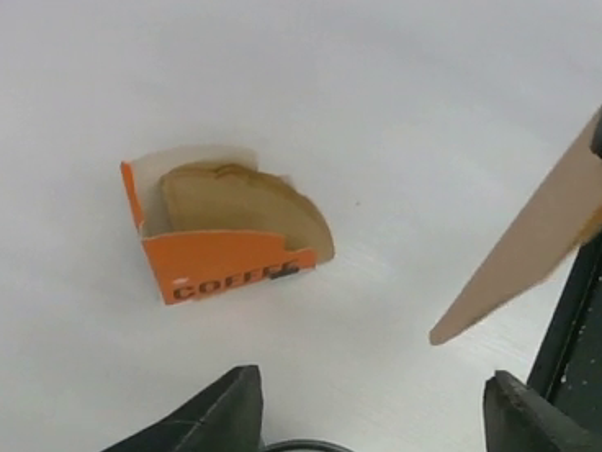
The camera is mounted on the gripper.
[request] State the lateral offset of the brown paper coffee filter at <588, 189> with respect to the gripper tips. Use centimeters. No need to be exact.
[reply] Right by 4 centimeters.
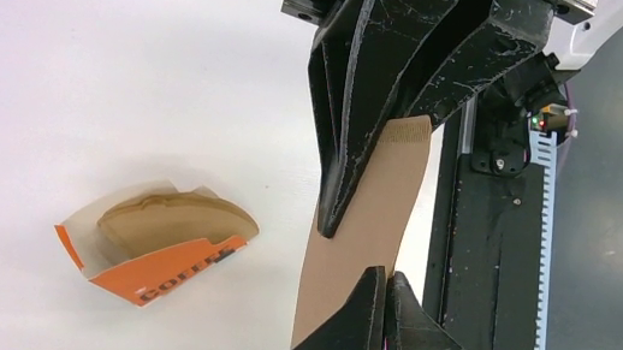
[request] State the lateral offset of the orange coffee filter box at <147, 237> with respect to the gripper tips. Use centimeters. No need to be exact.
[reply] Left by 22 centimeters.
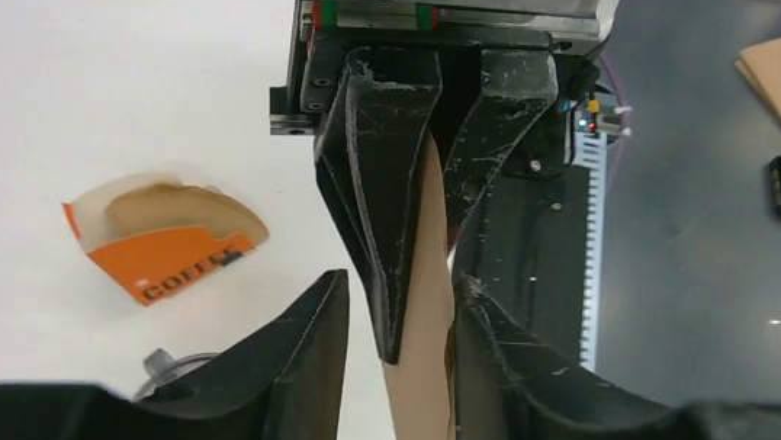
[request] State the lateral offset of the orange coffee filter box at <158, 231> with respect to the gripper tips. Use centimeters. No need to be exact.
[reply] Left by 21 centimeters.
